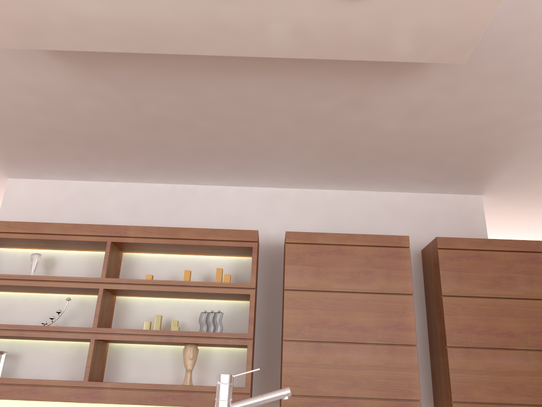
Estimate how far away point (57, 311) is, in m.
3.30
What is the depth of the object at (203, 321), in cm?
335.3
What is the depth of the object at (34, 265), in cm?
347.4
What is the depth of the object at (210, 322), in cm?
333.9
